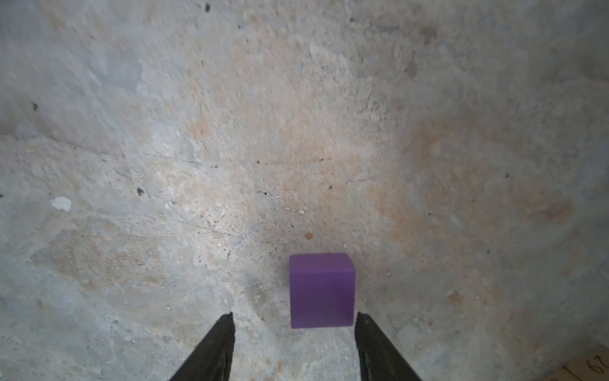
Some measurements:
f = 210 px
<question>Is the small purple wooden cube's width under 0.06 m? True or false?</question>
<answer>True</answer>
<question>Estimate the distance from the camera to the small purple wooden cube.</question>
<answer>Approximately 0.095 m.</answer>
